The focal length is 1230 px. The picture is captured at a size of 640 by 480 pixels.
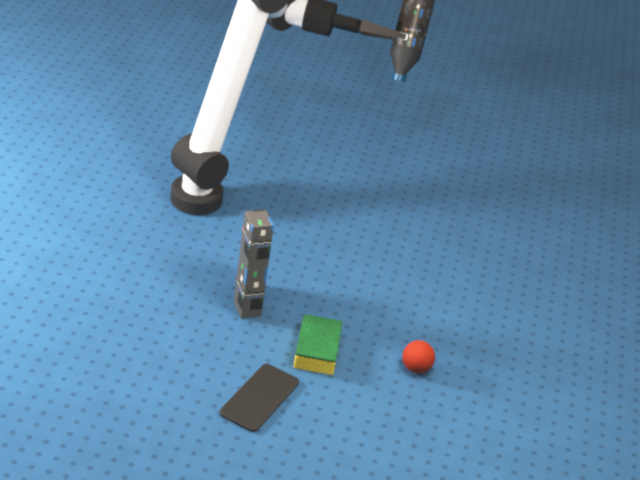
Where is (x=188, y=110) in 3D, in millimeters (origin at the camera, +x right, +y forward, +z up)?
(-292, 2731, 288)

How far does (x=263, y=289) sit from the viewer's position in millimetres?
2167

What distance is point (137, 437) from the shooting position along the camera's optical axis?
193.4 centimetres

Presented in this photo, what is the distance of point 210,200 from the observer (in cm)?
241.1

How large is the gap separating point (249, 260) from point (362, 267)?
1.050 ft

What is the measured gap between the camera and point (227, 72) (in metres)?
2.295

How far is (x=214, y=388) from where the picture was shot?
2044mm

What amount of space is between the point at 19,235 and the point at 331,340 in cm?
63.3

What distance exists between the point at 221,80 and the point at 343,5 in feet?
3.393

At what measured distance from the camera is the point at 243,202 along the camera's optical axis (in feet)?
8.134

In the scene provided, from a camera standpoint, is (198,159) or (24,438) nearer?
(24,438)

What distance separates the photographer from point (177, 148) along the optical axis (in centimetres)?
239.1

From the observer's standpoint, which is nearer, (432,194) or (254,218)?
(254,218)

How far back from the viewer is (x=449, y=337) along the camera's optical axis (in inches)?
87.80

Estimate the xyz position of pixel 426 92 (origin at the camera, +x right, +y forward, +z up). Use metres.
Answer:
(0.255, 2.941, 0.353)

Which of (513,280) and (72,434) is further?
(513,280)

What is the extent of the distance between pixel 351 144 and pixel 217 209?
41.2 cm
